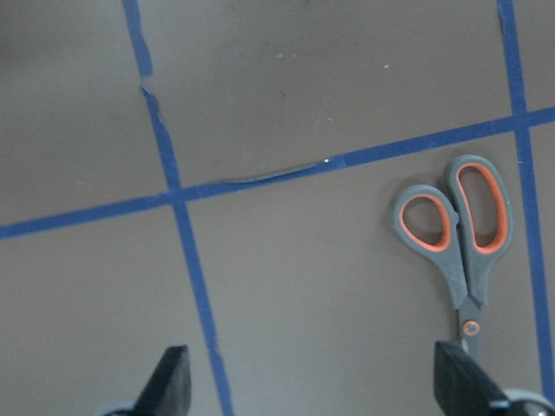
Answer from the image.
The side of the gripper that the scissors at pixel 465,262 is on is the right.
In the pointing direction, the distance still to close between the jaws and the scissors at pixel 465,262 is 12.6 cm.
